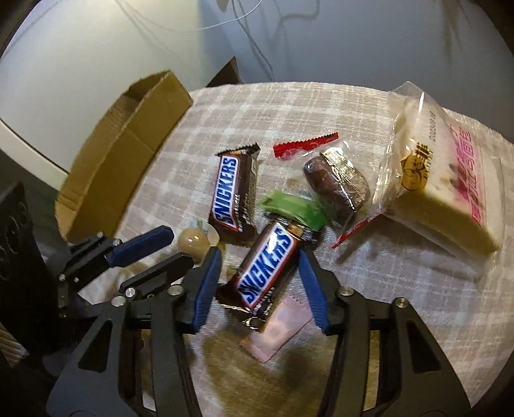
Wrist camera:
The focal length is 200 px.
Prompt: Between the cardboard box located at x=115, y=157 and the image centre, which has the smaller pixel x-coordinate, the centre or the object?
Response: the object

Prompt: To get rid of the part of the cardboard box located at x=115, y=157 with a single half-width crop, which side should I cut away, left or right?
Response: left

